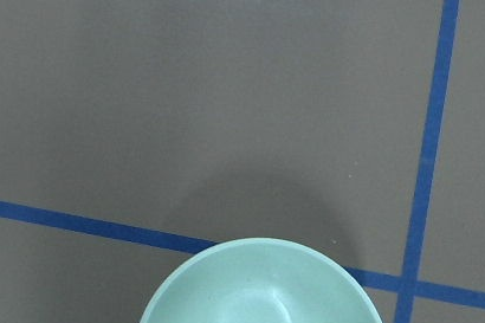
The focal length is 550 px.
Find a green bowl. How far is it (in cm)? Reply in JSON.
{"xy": [259, 308], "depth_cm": 33.6}
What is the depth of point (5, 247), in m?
0.350
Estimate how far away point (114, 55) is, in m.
0.360
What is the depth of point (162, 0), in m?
0.363
